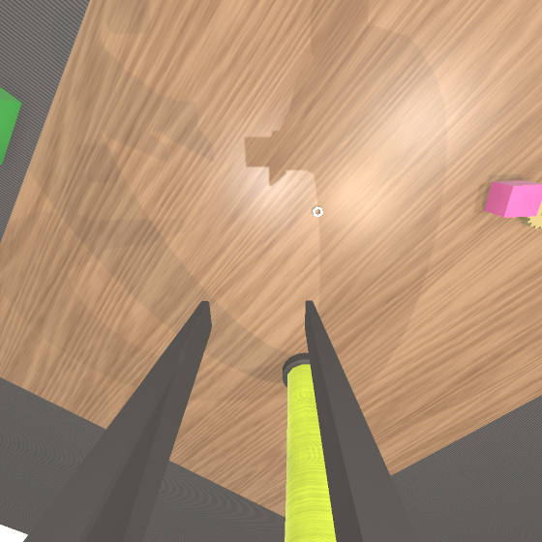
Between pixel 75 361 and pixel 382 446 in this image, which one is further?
pixel 382 446

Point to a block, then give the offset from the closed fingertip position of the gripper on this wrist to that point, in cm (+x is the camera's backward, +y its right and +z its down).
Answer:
(514, 198), offset (-20.0, 30.7, -11.0)

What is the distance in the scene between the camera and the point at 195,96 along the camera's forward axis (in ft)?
1.126

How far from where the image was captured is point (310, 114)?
345 millimetres

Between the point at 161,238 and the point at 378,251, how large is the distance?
1.101ft

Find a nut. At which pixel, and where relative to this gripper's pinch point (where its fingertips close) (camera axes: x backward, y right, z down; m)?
(319, 213), offset (-0.255, 0.077, -0.104)

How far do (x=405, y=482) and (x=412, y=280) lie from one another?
2.388 m

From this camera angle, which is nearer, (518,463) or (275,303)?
(275,303)

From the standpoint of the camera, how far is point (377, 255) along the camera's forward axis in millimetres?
420

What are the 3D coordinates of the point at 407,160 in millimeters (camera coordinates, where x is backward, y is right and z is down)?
(-361, 180, -146)

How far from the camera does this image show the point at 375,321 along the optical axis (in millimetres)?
472

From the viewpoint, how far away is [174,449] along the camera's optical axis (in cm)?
65.6

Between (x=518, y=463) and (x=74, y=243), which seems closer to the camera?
(x=74, y=243)

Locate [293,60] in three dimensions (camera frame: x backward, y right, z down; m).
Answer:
(-0.322, 0.027, -0.247)

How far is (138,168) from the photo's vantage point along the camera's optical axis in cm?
38.4

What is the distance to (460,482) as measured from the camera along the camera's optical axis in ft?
6.630

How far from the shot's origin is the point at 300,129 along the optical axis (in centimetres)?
35.3

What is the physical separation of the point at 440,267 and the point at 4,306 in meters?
0.754

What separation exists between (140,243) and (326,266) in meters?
0.295

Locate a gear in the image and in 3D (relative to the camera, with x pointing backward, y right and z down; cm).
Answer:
(533, 221), at (-37.1, 35.5, -6.7)
